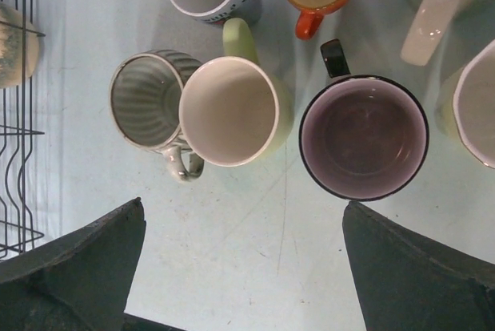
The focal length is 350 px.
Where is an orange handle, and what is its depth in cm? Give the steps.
Pixel: (310, 18)
Opposite edges: (302, 39), (313, 13)
Apparent size = √((313 - 302)² + (39 - 13)²) = 28 px
Physical size ≈ 2.2 cm
Distance = focal length · physical size / apparent size = 350 · 2.2 / 28 = 27.5 cm
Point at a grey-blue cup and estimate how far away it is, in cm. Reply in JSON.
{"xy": [150, 76], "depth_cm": 34.8}
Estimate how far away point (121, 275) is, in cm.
12.0
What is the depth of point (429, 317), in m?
0.08
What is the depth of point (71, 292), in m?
0.09
